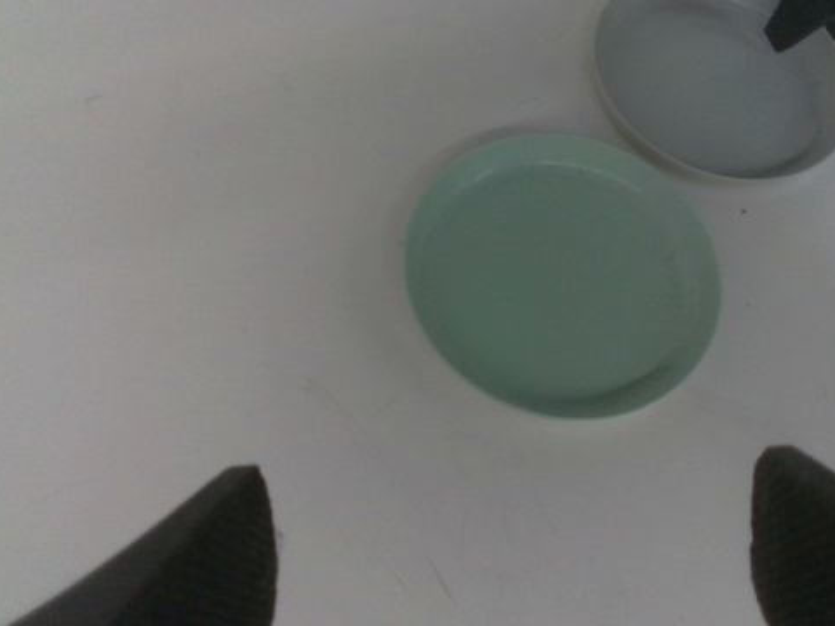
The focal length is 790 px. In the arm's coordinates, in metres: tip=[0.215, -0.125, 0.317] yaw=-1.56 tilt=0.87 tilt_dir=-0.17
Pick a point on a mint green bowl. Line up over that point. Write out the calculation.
Mint green bowl: pixel (564, 275)
Where the gripper would land: below the picture
Offset right in the picture: about 0.094 m
Offset up in the picture: about 0.208 m
Picture right, in the arm's axes = (cos(yaw), sin(yaw)) = (cos(-1.56), sin(-1.56)) = (0.011, -1.000)
Picture up, in the arm's axes = (-sin(yaw), cos(yaw)) = (1.000, 0.011)
Move = offset right * picture right + offset up * picture up = 0.094 * (0.011, -1.000) + 0.208 * (1.000, 0.011) = (0.209, -0.092) m
Goal = tip + move = (0.215, -0.125) + (0.209, -0.092) = (0.424, -0.217) m
Length of the move = sqrt(0.209^2 + (-0.092)^2) = 0.228 m
Lined up before moving (within 0.02 m)? 0.228 >= 0.02, so no
